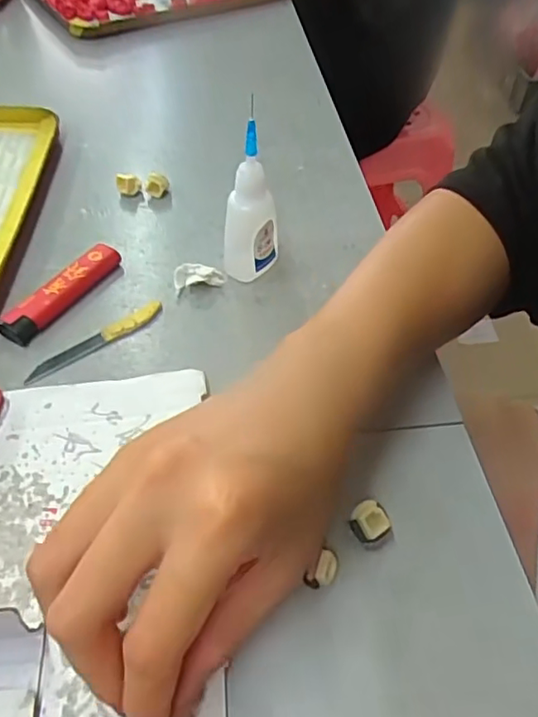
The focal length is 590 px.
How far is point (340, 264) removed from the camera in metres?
0.352

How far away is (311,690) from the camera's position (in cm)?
21.0

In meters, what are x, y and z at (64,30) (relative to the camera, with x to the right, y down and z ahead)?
(-0.196, -0.313, 0.565)

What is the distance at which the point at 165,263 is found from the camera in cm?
35.4

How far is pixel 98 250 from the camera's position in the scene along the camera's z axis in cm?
34.3

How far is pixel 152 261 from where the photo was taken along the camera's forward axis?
0.356 m

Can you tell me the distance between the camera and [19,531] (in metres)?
0.242

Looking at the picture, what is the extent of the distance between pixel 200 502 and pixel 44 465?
123 mm

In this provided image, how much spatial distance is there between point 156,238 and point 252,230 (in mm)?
77

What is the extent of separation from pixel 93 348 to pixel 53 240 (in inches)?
3.98

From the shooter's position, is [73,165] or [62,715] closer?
[62,715]

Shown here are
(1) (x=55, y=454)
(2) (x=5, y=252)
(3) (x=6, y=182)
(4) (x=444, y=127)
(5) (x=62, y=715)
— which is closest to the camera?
(5) (x=62, y=715)

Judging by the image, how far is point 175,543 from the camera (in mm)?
167

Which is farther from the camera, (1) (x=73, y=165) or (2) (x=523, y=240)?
(1) (x=73, y=165)

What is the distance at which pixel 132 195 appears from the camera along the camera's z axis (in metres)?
0.395

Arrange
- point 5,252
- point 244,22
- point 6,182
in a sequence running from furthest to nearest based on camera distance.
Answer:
point 244,22
point 6,182
point 5,252

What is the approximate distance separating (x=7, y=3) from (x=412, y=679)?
2.333 feet

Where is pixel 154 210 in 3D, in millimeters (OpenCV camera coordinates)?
(-75, -97, 388)

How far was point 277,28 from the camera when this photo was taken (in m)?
0.609

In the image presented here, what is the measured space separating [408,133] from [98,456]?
0.913 meters

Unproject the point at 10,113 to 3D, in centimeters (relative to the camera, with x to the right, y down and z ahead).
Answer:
(-19.3, -18.3, 44.2)

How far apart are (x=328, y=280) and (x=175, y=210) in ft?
0.386

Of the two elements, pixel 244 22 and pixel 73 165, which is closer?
pixel 73 165
